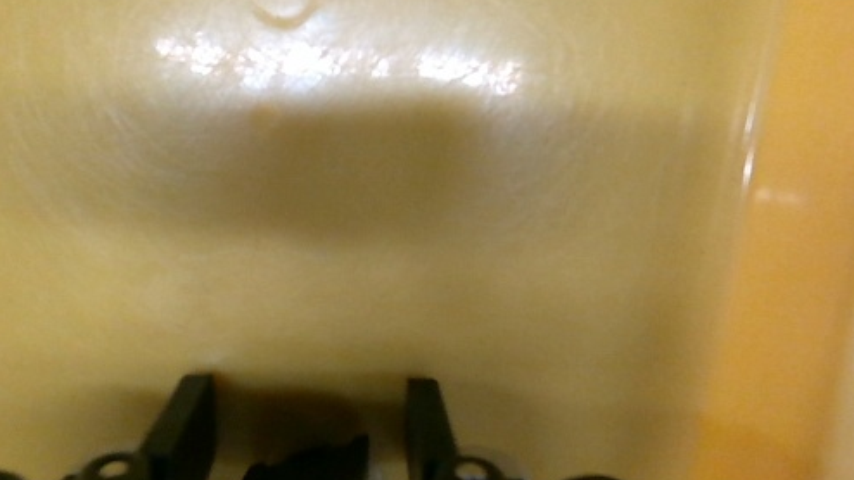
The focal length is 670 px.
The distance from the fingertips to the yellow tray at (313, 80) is 8 cm.
